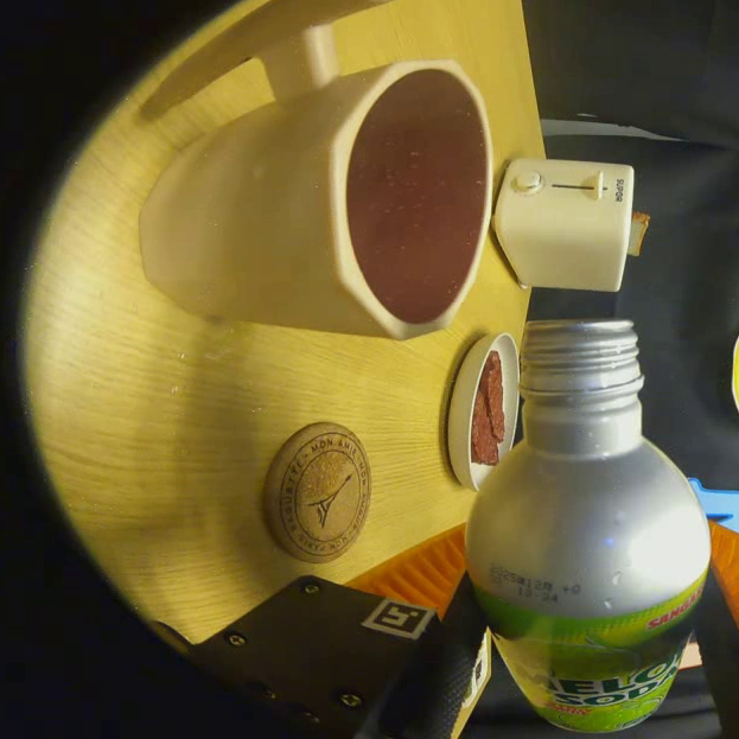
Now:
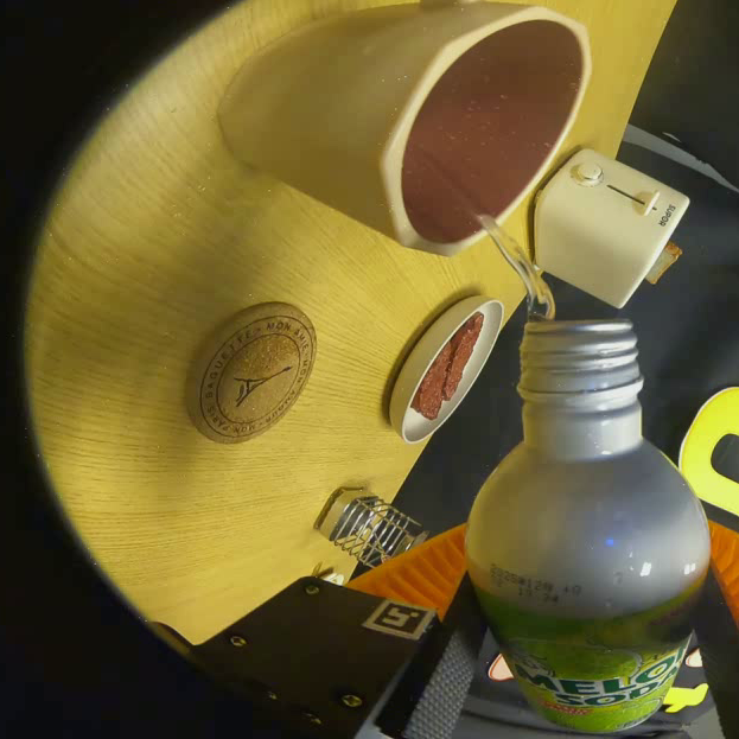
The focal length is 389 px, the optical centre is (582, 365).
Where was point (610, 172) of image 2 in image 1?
[548, 172]
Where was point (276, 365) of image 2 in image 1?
[338, 479]
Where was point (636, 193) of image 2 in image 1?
[581, 182]
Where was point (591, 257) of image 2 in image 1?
[569, 256]
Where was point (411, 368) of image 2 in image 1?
[455, 428]
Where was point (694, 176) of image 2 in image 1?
[625, 140]
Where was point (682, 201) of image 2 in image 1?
[626, 171]
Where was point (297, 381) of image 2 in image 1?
[362, 484]
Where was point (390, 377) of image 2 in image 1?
[441, 444]
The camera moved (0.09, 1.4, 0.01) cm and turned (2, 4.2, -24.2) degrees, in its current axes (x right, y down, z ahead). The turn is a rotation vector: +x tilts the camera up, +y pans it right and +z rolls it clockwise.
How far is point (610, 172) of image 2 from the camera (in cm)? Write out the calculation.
In image 1: (548, 172)
Lens distortion: too large to triangulate
Depth by eye ~ 39.0 cm
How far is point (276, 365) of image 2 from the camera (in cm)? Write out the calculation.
In image 1: (338, 479)
Lens distortion: too large to triangulate
Depth by eye ~ 16.7 cm
